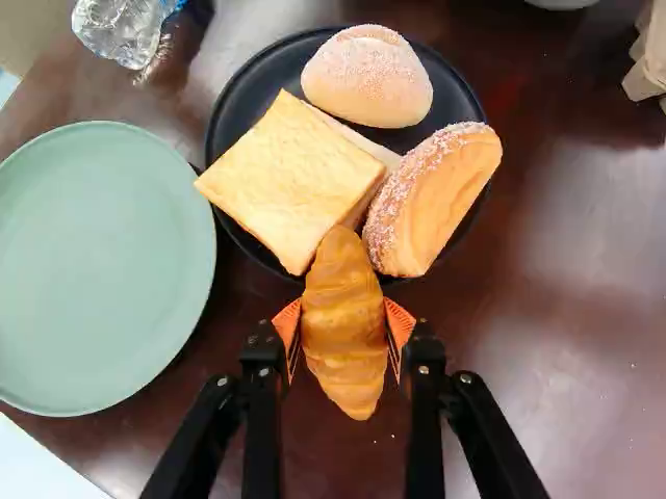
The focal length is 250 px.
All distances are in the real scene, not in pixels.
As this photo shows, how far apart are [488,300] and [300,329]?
166 millimetres

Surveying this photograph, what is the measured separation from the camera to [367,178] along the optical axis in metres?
0.20

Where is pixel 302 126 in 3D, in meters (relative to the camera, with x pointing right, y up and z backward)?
(-0.032, 0.108, -0.202)

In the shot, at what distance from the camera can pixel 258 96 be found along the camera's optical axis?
0.778 ft

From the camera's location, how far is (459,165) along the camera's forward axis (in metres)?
0.18

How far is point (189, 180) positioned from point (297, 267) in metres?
0.13

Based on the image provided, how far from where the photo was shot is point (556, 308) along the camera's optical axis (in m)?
0.22

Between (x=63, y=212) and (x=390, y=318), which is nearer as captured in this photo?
(x=390, y=318)

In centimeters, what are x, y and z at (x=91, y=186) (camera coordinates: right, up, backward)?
(-23.7, 6.9, -23.1)

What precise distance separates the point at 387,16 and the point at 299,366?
0.37 m

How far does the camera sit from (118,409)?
8.19 inches

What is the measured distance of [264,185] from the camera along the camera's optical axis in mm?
195

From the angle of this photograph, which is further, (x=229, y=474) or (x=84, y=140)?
(x=84, y=140)

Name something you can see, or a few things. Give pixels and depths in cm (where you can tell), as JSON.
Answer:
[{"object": "square bread", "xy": [286, 177], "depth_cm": 19.6}, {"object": "round bun", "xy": [367, 78], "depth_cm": 19.3}, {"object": "green plate", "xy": [99, 260], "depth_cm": 22.2}, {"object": "croissant", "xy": [344, 333], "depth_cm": 15.2}, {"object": "black plate", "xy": [241, 125]}, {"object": "sugared half-round bread", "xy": [432, 198], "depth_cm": 17.2}]

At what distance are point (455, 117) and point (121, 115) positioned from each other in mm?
332

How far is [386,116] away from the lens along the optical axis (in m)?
0.21

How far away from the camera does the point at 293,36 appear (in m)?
0.24

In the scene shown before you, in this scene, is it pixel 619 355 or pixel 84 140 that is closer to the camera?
pixel 619 355
